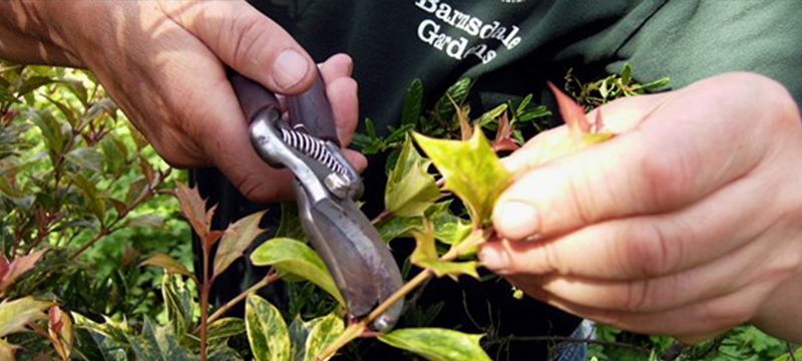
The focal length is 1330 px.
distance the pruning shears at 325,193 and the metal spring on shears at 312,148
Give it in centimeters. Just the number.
2.8
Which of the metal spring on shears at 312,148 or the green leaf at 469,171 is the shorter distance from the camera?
green leaf
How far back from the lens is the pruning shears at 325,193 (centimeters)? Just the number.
51.4
